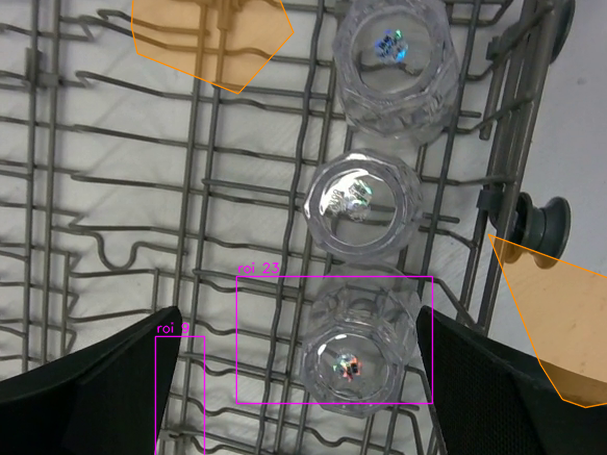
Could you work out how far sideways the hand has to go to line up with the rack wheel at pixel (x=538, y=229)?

For the rack wheel at pixel (x=538, y=229): 0.092 metres to the right.

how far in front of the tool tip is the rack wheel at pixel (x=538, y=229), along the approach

Close to 0.025 metres.

